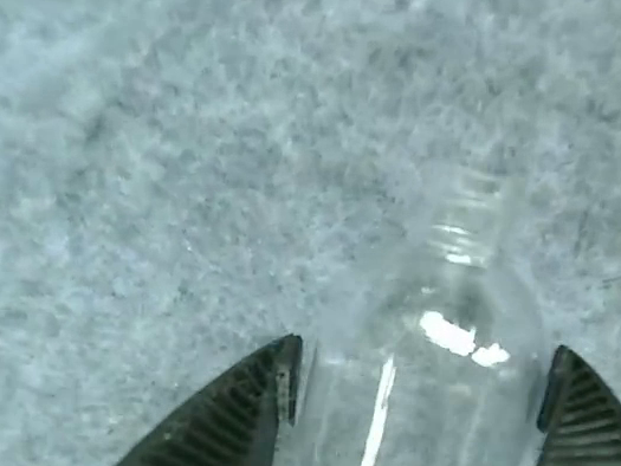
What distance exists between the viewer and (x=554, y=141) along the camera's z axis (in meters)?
0.107

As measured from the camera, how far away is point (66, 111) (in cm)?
11.2

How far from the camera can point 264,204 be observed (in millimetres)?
114

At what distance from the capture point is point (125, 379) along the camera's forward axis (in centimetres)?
12.3

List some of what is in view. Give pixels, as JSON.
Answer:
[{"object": "clear bottle", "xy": [460, 325]}]

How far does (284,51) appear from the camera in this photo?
0.107 m

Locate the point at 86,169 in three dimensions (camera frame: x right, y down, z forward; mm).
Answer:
(-46, -13, 115)

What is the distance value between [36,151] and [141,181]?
0.071 feet

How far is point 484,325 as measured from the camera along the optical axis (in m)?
0.113

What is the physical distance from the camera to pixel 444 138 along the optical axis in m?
0.108

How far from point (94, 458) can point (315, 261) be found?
0.232 ft

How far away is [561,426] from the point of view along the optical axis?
9.0cm

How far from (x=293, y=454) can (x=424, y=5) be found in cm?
10.0

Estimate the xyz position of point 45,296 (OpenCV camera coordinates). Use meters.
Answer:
(-0.057, 0.014, 0.120)

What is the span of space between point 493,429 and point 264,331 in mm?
56
